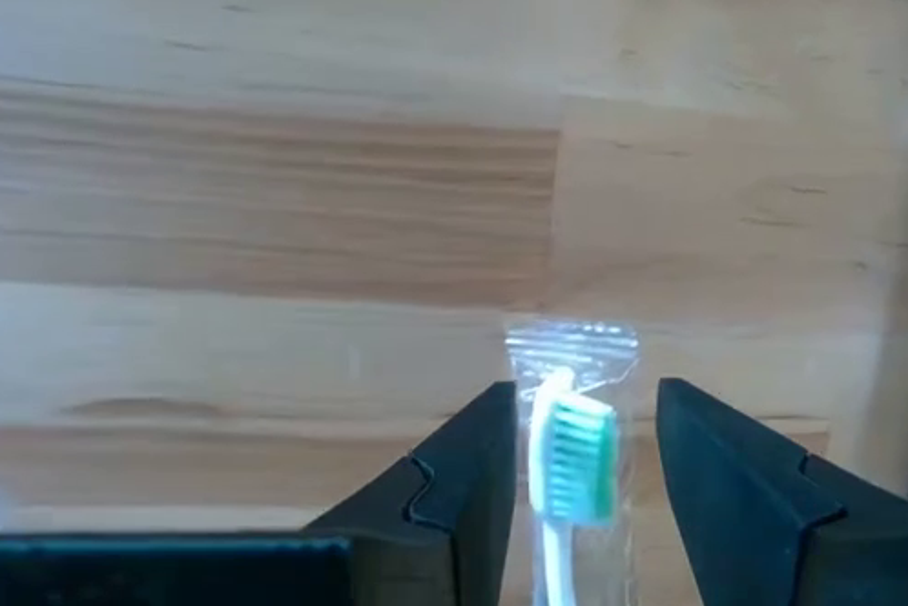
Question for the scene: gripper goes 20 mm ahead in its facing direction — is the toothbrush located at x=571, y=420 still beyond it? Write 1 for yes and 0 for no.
0
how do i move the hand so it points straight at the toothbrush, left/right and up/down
4 mm to the left, 10 mm down
